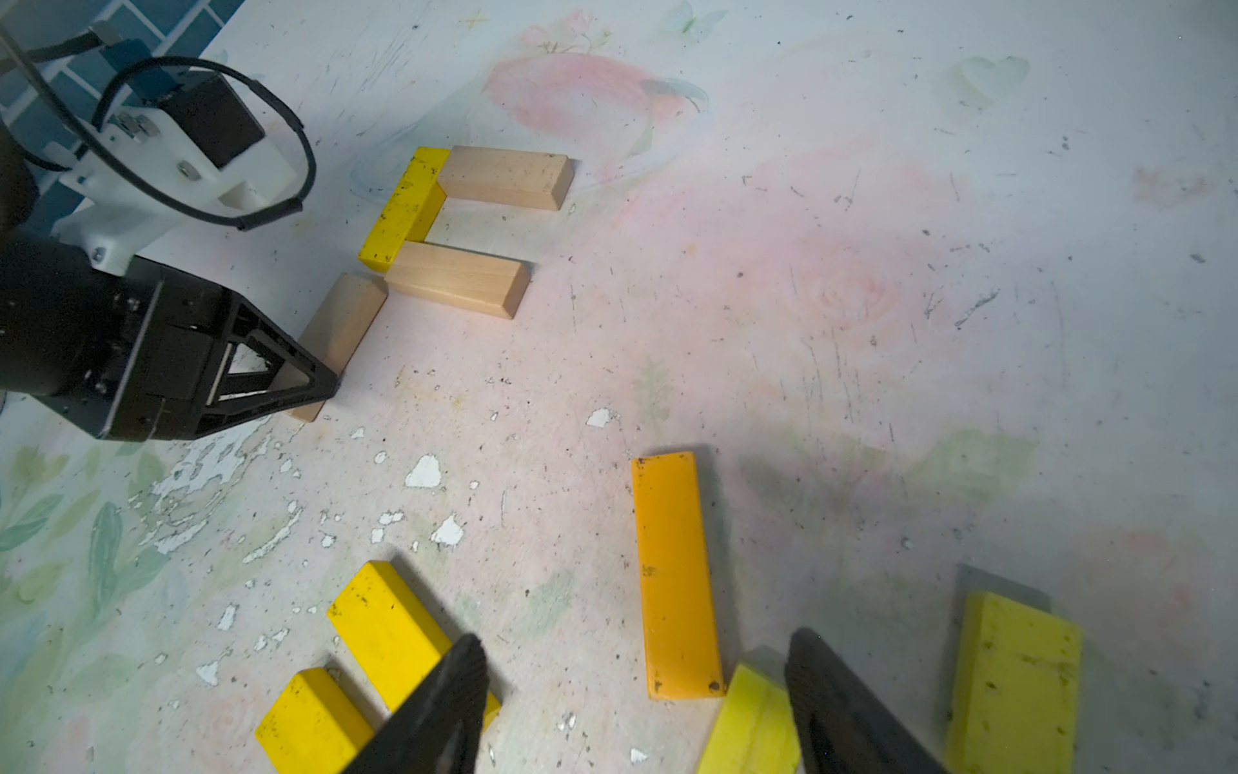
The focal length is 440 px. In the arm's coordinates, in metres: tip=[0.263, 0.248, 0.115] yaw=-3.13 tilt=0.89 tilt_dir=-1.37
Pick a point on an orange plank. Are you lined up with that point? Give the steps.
Orange plank: at (676, 576)
Spot straight below the gripper: (675, 626)
Error right in the image ~ 0.001 m
Error up in the image ~ 0.017 m
Image right, in the arm's axes = (cos(yaw), sin(yaw)) = (cos(-3.13), sin(-3.13)) = (-1.000, -0.012)
Image up, in the arm's axes = (-sin(yaw), cos(yaw)) = (0.012, -1.000)
Move = error right * image right + error up * image up = 0.001 * (-1.000, -0.012) + 0.017 * (0.012, -1.000) = (-0.001, -0.017) m
New position = tip + move = (0.263, 0.248) + (-0.001, -0.017) = (0.262, 0.231) m
Distance to move = sqrt((-0.001)**2 + (-0.017)**2) = 0.017 m
Lined up (within 0.02 m)? 0.017 < 0.02, so yes
